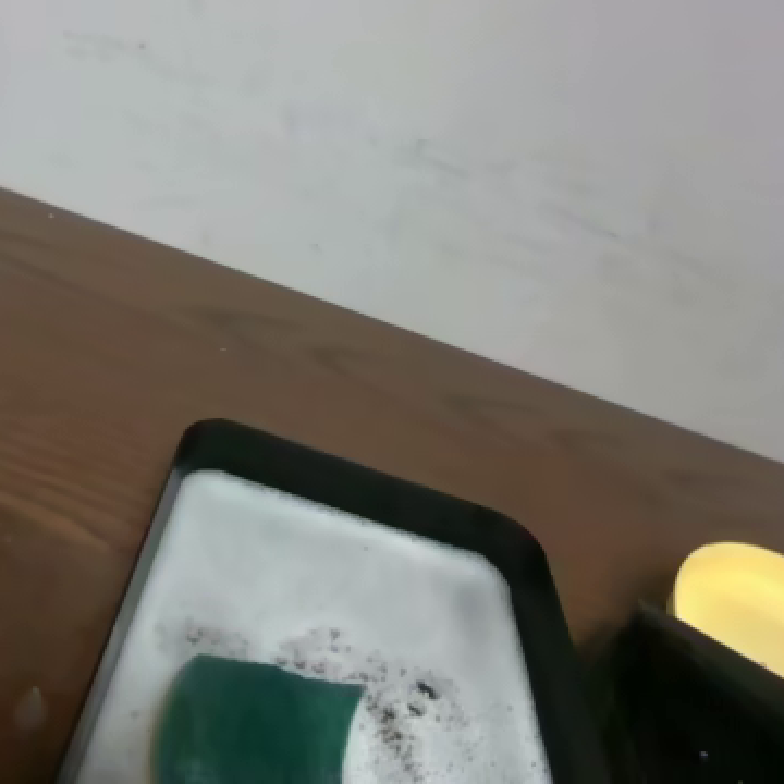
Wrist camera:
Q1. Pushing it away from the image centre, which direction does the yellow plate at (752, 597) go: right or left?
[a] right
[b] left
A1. a

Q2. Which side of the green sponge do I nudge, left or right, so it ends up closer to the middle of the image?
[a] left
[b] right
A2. a

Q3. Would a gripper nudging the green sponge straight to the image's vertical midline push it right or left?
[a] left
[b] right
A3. b

